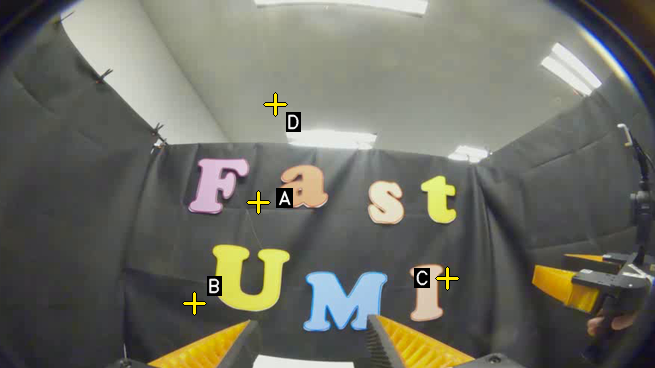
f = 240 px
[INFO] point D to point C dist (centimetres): 283
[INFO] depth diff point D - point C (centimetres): 188
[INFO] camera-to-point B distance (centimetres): 82
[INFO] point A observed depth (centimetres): 113
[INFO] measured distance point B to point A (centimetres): 64
